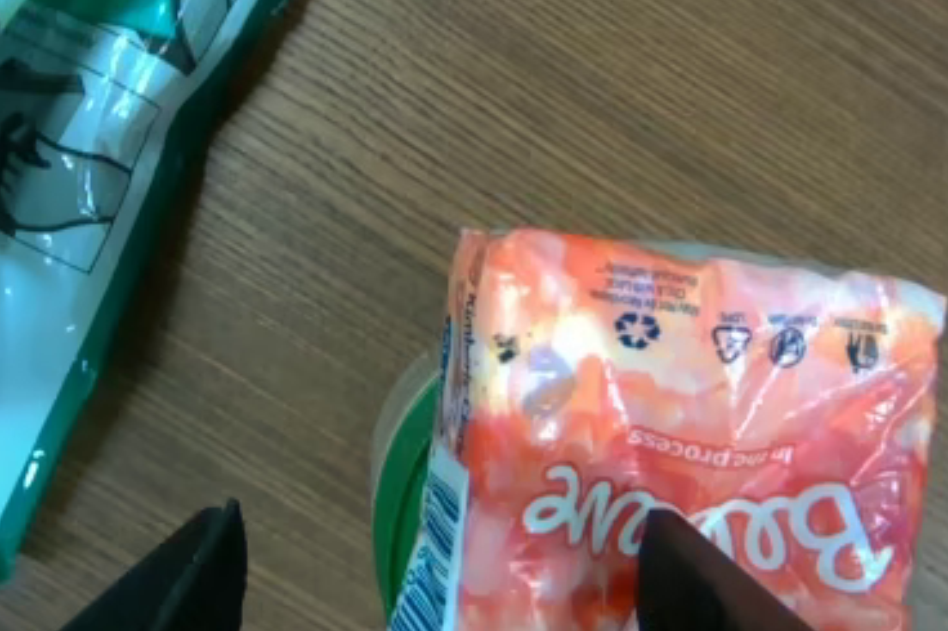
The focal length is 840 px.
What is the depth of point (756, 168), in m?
0.208
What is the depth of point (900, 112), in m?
0.213
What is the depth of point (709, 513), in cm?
8.7
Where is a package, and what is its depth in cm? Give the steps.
Pixel: (681, 377)
Endpoints: (429, 464), (919, 511)
Size in the image = sqrt((919 - 429)^2 + (511 - 464)^2) = 492 px
Real size ≈ 5.3 cm
Distance = focal length * real size / size in the image = 840 * 5.3 / 492 = 9.0 cm
